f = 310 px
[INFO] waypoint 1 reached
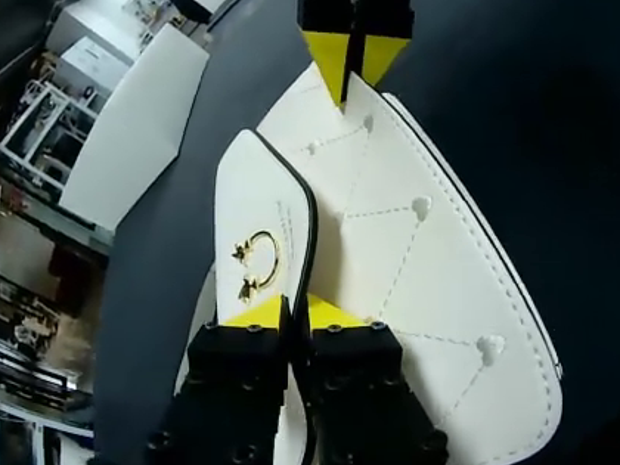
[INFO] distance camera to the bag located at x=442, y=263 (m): 0.09
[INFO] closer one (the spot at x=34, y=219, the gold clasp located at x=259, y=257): gold clasp located at x=259, y=257
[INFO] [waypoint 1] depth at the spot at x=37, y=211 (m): 2.14
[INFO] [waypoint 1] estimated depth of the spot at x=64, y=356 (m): 2.75
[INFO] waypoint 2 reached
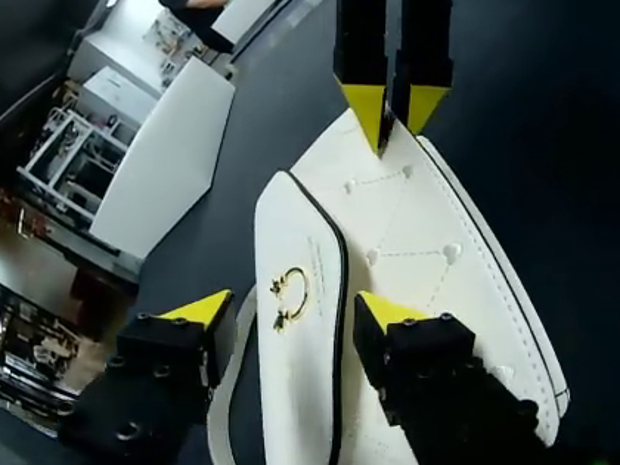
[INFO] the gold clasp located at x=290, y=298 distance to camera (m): 0.16
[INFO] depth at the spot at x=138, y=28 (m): 3.83
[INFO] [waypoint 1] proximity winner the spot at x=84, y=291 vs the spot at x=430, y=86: spot at x=430, y=86
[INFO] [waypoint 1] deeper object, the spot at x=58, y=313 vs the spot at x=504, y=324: spot at x=58, y=313
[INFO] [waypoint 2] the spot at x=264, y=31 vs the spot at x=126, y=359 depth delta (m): 0.83
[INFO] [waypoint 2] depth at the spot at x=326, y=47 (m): 0.43
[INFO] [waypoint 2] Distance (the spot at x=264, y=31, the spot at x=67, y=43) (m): 5.05
